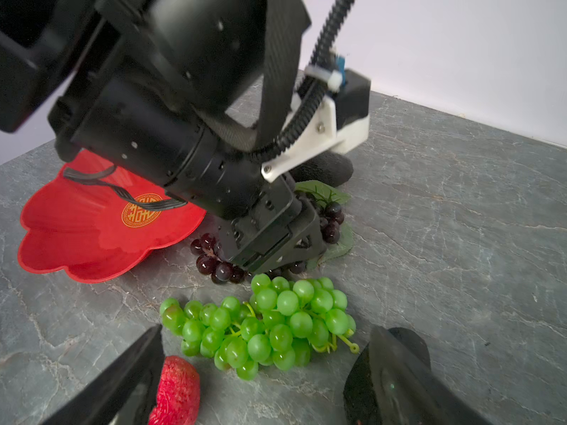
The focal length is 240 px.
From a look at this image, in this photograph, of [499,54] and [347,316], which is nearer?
[347,316]

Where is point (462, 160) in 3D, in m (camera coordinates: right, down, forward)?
(0.270, -0.074, 0.388)

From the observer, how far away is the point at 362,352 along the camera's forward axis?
0.690 feet

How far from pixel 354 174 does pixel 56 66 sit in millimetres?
350

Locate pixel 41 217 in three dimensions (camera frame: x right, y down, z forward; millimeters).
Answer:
(-311, 7, 277)

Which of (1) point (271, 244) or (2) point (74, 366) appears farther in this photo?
(2) point (74, 366)

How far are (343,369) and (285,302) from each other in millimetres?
87

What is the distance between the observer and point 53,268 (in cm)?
22.4

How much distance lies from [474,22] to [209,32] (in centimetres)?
50.1

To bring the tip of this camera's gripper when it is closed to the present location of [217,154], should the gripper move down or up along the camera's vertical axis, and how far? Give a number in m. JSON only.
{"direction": "up", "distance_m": 0.081}

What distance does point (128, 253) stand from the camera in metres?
0.29

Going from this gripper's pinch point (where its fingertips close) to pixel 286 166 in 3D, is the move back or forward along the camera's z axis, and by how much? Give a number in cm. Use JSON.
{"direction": "forward", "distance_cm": 6.8}

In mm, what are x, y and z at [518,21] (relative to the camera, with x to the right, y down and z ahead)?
(339, -259, 372)

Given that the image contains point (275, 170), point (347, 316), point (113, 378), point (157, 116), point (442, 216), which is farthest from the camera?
point (442, 216)

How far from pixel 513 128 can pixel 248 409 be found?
1.829 feet

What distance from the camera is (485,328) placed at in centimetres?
24.4

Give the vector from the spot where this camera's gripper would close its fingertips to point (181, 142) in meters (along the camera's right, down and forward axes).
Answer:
(-0.047, -0.084, 0.027)

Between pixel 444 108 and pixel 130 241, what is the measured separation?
0.58m

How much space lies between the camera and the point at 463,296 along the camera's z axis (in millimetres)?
263

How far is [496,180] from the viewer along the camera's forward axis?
36.1cm

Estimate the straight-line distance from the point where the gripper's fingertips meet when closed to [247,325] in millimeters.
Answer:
111

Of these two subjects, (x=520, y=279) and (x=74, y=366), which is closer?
(x=74, y=366)

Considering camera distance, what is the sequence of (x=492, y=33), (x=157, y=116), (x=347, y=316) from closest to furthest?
(x=157, y=116)
(x=347, y=316)
(x=492, y=33)

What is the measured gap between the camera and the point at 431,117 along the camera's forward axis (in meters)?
0.46

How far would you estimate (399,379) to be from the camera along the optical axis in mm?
79

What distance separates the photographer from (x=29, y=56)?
7.6 cm

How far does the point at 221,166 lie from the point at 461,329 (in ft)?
0.86
